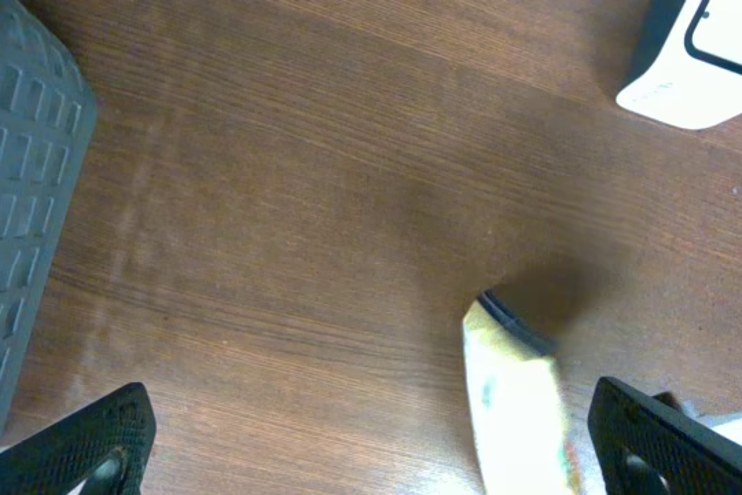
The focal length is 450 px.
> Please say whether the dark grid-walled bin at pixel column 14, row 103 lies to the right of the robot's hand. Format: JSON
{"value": false}
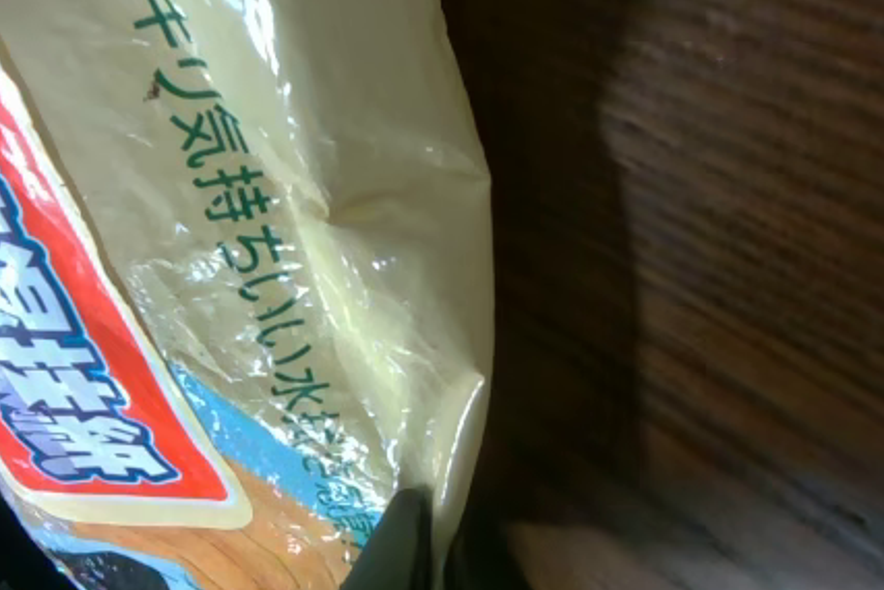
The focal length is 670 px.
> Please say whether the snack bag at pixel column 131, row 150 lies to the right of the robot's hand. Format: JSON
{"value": false}
